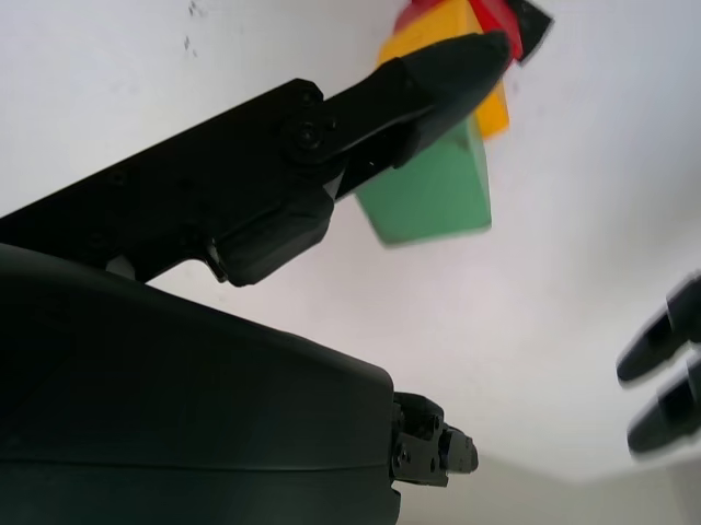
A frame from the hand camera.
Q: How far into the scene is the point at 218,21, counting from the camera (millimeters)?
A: Somewhere near 272 mm.
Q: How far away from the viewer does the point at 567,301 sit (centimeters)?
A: I'd estimate 42.9 cm.
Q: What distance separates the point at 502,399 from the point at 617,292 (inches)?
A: Roughly 10.8 in in a straight line.
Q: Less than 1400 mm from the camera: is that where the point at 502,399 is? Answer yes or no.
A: Yes.
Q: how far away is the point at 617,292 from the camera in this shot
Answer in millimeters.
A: It's roughly 402 mm from the lens.
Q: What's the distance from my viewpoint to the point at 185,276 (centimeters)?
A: The point at 185,276 sits about 49.5 cm away.
